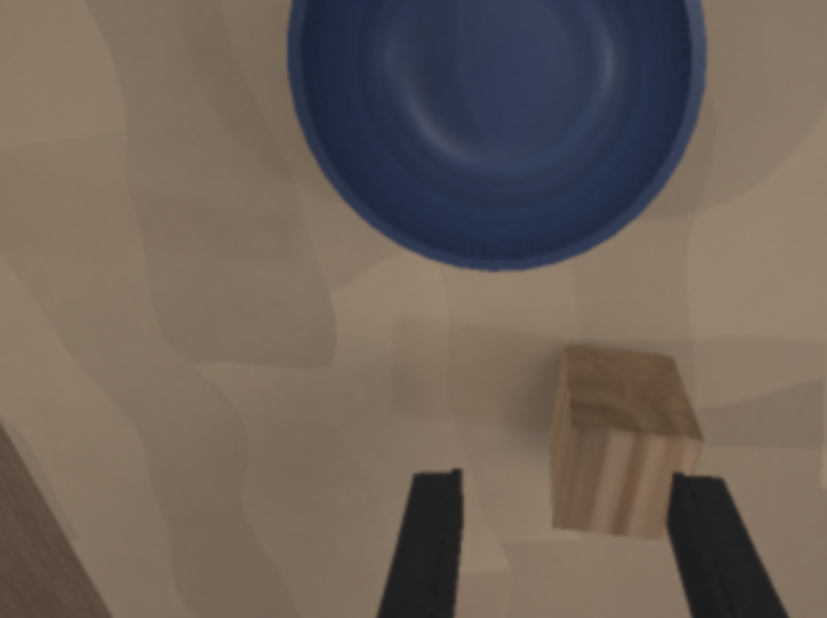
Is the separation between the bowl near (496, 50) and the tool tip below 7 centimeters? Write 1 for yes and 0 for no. 0
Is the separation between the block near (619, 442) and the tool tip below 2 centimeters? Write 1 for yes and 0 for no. 0
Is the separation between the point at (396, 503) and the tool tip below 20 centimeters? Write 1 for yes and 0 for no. 1
